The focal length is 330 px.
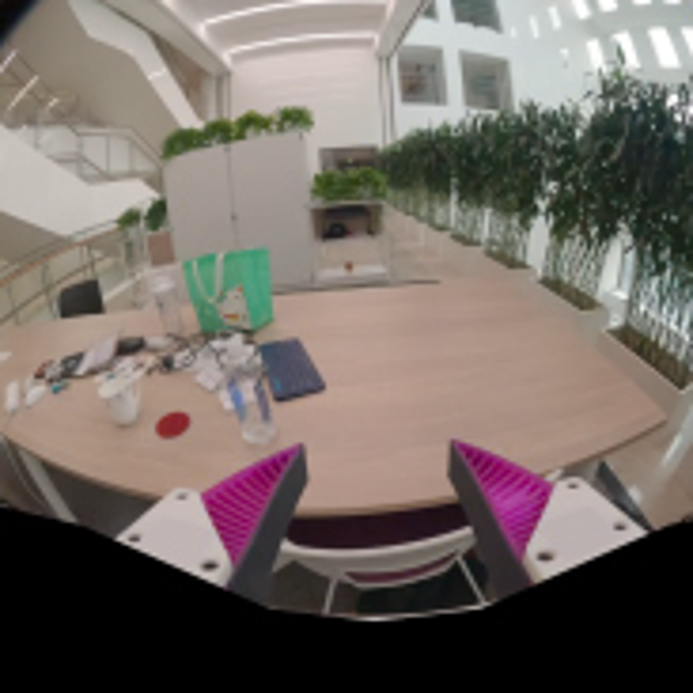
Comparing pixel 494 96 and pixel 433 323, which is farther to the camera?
pixel 494 96

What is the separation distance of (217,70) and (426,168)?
19.164ft

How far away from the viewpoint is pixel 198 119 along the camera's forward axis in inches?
225.66

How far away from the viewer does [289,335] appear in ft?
3.41

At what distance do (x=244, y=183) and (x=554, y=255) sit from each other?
9.655 ft

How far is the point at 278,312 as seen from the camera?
121.5 centimetres

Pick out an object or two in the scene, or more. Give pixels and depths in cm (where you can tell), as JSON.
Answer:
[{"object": "clear plastic bottle", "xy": [248, 388]}, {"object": "small cup", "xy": [123, 403], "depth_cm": 62.6}, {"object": "round wooden table", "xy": [444, 361], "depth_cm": 81.9}, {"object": "chair", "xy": [369, 547]}, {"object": "dark notebook", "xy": [293, 369], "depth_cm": 83.1}]

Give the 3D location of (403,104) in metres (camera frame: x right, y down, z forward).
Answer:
(1.085, -5.063, 5.500)

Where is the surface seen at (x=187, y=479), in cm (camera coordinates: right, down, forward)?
(-29.7, 24.8, 52.4)

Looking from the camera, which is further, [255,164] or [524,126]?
[255,164]

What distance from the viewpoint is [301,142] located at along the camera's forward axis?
279.9 cm

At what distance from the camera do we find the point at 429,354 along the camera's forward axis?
862 mm

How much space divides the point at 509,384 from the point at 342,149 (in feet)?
23.39

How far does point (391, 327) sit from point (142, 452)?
2.588 ft

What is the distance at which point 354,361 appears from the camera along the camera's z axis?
0.86m

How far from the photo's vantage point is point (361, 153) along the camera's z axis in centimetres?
637.7

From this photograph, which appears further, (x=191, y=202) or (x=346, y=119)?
(x=346, y=119)

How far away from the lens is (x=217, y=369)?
0.87m
